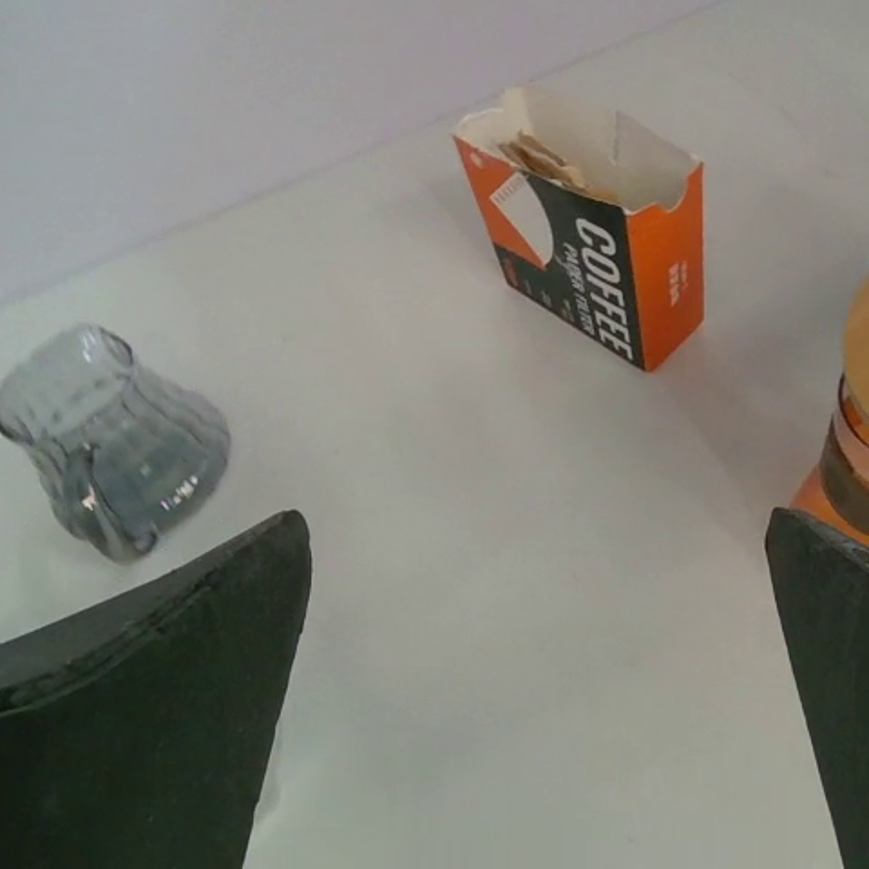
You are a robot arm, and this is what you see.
the orange box width	17.1 centimetres
